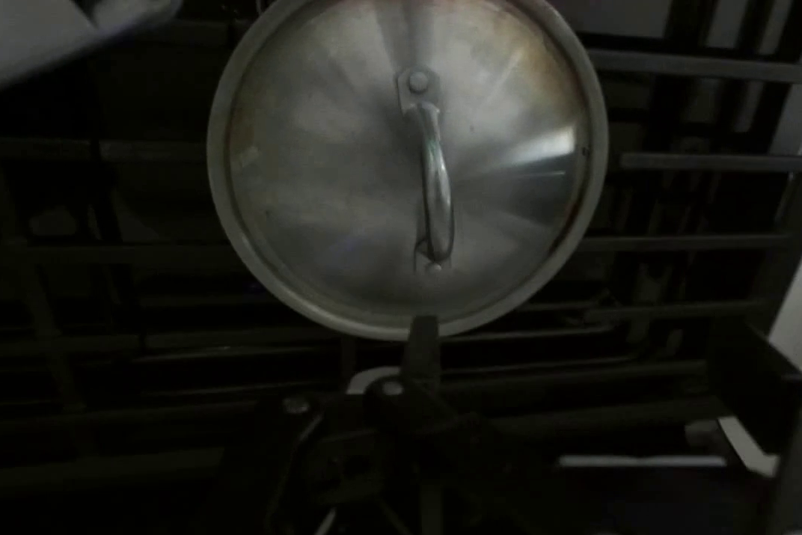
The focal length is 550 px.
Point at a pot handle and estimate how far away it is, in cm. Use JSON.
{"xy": [418, 83], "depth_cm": 24.3}
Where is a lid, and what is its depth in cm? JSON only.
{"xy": [408, 129], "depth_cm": 25.5}
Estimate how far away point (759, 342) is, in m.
0.14
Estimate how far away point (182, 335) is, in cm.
29.7
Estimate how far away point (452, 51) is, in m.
0.24
